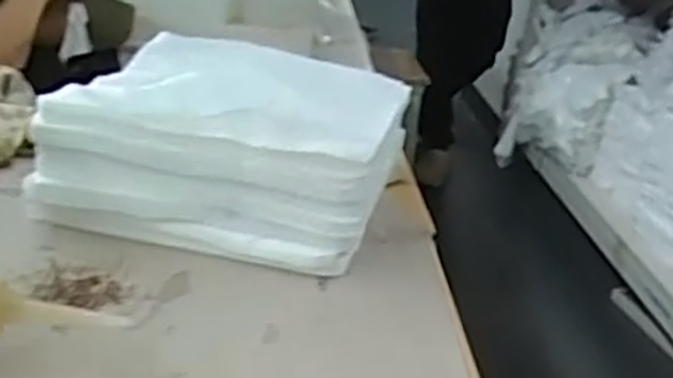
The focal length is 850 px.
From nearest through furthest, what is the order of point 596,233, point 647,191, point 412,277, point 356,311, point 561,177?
point 356,311 < point 412,277 < point 647,191 < point 596,233 < point 561,177

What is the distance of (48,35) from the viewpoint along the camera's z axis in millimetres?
787

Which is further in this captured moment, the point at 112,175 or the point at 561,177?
the point at 561,177

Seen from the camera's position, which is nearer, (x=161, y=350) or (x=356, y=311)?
(x=161, y=350)

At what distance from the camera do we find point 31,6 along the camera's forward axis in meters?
0.794

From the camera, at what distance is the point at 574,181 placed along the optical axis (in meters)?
2.519

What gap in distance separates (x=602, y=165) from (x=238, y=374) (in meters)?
2.203

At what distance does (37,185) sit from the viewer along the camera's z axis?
53.7 cm

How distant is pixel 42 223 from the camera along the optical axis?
0.553 m

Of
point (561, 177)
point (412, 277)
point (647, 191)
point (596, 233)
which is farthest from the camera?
point (561, 177)

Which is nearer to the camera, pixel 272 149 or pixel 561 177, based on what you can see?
pixel 272 149

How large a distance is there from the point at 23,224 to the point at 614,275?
6.361 feet

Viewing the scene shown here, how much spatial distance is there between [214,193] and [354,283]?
10.3 centimetres

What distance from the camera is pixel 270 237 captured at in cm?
52.1

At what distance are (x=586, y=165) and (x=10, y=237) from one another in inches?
85.50

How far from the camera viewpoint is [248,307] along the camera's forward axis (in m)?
0.486

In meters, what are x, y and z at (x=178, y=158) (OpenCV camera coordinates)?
(-0.095, -0.018, 0.511)

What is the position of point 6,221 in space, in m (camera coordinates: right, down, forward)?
(-0.218, 0.022, 0.564)

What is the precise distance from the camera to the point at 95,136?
0.518 meters

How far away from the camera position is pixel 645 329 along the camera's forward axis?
2098mm

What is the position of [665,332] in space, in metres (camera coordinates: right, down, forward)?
(0.804, 0.351, 2.064)

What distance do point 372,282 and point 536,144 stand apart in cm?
228.7

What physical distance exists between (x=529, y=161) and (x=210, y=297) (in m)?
2.401
